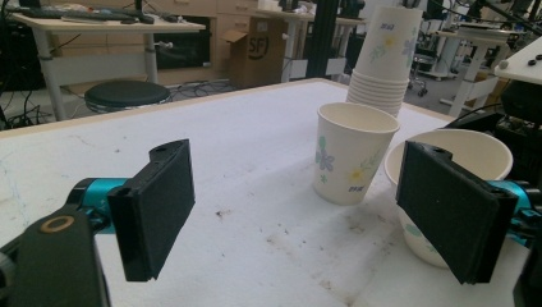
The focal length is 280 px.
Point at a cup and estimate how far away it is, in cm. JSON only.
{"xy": [366, 123], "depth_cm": 27.8}
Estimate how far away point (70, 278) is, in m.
0.046
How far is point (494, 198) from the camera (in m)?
0.064
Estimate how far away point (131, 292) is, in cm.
16.8
